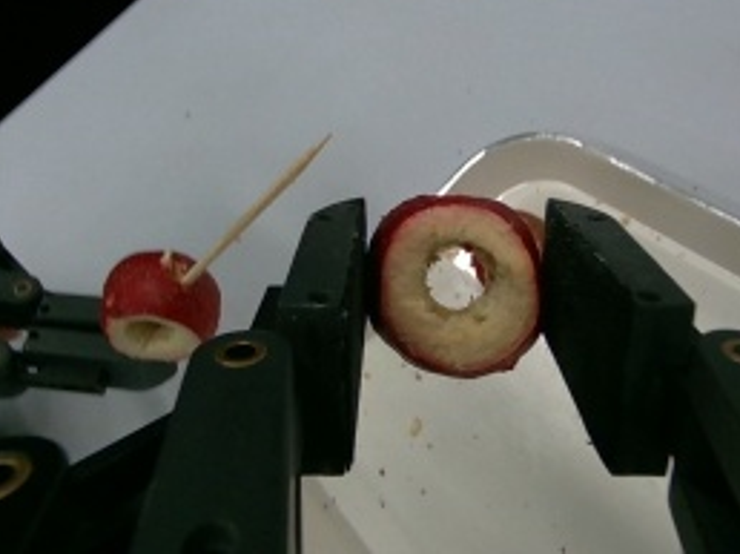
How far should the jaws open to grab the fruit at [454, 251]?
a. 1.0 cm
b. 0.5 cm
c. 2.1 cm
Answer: c. 2.1 cm
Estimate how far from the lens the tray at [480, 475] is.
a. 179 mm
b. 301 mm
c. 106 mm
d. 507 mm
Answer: a. 179 mm
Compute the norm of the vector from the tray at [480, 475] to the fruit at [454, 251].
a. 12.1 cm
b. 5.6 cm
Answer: a. 12.1 cm
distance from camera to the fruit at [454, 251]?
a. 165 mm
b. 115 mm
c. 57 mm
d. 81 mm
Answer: d. 81 mm
